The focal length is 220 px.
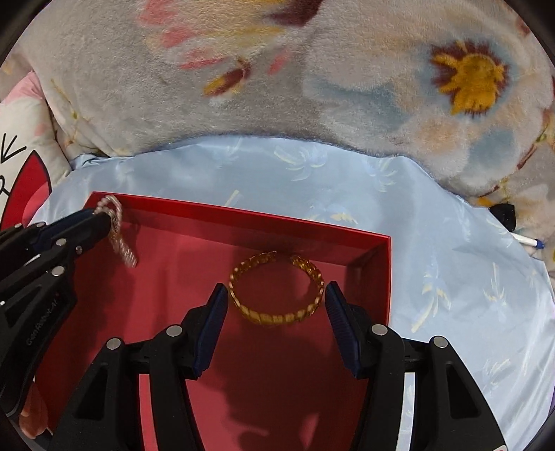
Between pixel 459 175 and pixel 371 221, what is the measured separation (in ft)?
0.41

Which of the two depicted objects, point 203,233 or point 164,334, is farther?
point 203,233

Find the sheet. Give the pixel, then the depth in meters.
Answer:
[452,244], 0.147 meters

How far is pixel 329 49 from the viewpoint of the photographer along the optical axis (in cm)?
11.1

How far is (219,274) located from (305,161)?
127 mm

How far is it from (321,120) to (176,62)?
0.475 ft

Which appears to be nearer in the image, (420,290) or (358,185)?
(420,290)

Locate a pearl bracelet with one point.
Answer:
(118, 230)

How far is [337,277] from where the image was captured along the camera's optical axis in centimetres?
14.5

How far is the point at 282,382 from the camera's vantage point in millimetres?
112

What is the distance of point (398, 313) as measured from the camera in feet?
0.41

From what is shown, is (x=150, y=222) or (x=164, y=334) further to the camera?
(x=150, y=222)

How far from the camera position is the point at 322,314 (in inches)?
5.25

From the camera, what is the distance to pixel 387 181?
0.17 m

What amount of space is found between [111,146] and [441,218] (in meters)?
0.45

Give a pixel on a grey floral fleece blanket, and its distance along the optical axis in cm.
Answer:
(311, 86), 14.6 cm

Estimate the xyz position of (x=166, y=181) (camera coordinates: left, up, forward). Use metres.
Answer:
(0.122, 0.050, 0.215)

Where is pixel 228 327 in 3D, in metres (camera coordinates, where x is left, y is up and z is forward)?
(0.033, -0.068, 0.133)

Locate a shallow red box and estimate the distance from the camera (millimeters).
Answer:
(262,218), 122 millimeters

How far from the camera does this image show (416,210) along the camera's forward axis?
155 millimetres

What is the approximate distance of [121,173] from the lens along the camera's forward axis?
23.9 cm

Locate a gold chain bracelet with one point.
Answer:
(276, 290)

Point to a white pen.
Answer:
(528,240)
